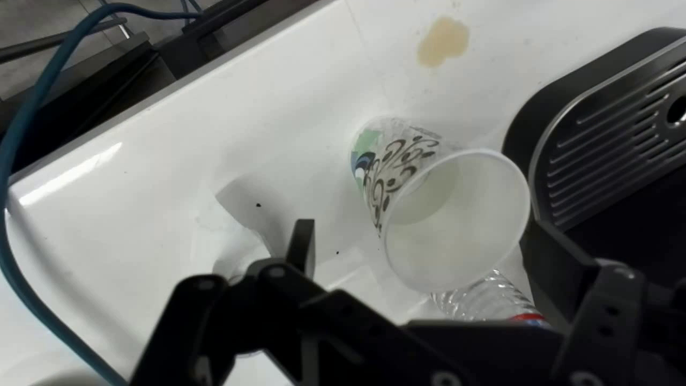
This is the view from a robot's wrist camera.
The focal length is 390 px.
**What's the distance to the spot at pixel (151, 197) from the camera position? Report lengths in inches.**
11

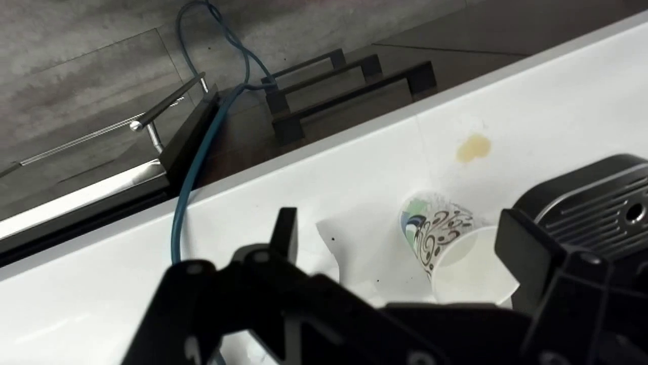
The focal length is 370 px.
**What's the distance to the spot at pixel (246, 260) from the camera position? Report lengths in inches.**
4

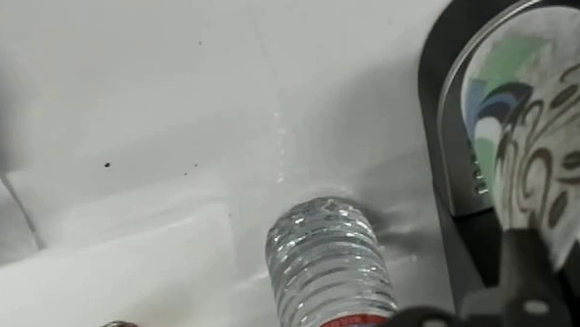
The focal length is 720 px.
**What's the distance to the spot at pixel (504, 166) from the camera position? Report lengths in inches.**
7

